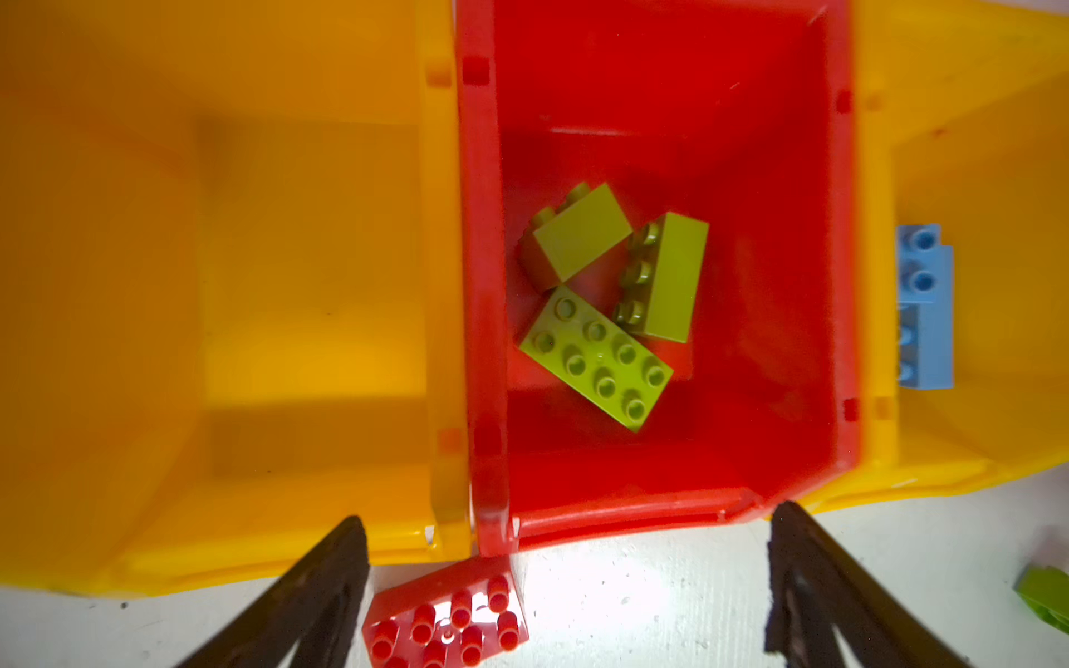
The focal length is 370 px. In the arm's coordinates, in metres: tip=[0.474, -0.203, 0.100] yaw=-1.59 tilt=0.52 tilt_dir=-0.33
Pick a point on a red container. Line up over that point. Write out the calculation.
Red container: pixel (752, 174)
Spot straight below the gripper: (503, 451)
Error right in the picture ≈ 0.090 m
Error up in the picture ≈ 0.107 m
Picture right, in the arm's axes = (cos(yaw), sin(yaw)) = (cos(-1.59), sin(-1.59)) = (-0.019, -1.000)
Picture up, in the arm's axes = (-sin(yaw), cos(yaw)) = (1.000, -0.019)
Move = error right × picture right + error up × picture up = 0.090 × (-0.019, -1.000) + 0.107 × (1.000, -0.019) = (0.105, -0.092) m
Target = tip + move = (0.474, -0.203) + (0.105, -0.092) = (0.579, -0.295) m
Distance to move = √(0.105² + (-0.092)²) = 0.140 m
Already lined up (within 0.02 m)? 0.140 ≥ 0.02, so no
